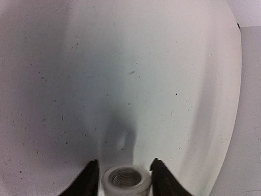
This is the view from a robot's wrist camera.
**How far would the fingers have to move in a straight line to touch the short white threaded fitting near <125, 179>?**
1.9 cm.

